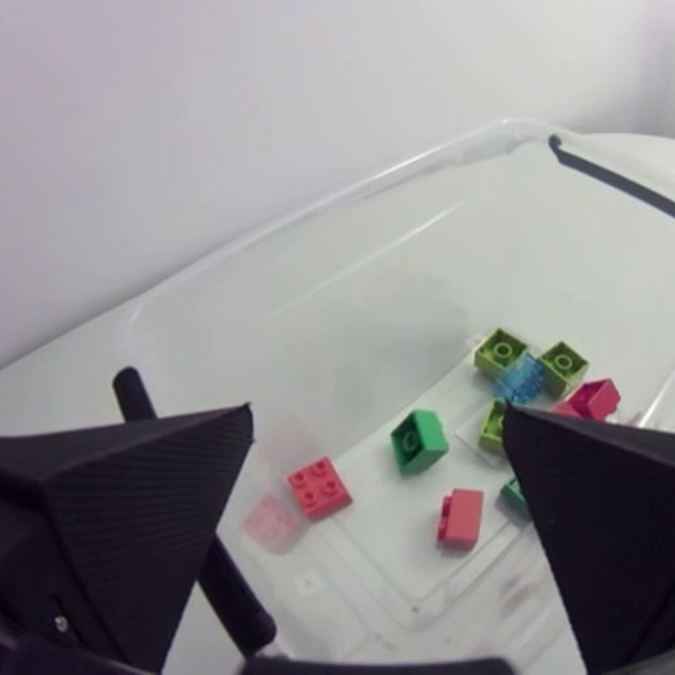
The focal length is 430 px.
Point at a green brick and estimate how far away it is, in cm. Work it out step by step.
Location: (422, 441)
Edges: (409, 413), (426, 467)
Apparent size = sqrt((426 - 409)**2 + (467 - 413)**2) = 57 px
Real size ~ 3.8 cm
Distance = focal length * real size / apparent size = 430 * 3.8 / 57 = 28.7 cm
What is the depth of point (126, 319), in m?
0.158
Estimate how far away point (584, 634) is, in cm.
6.0
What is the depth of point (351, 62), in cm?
42.3
